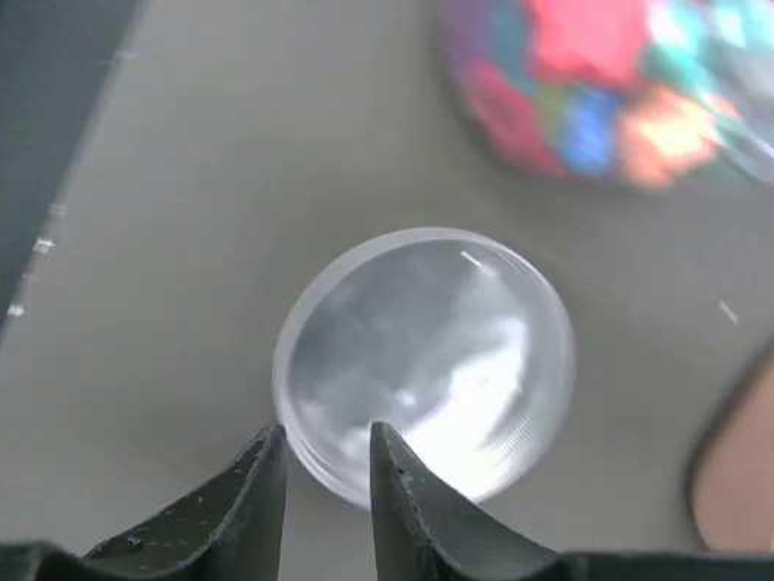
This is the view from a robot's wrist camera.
What's the lateral misalignment of the jar relative to the jaws?
A) right 6 cm B) left 6 cm
A
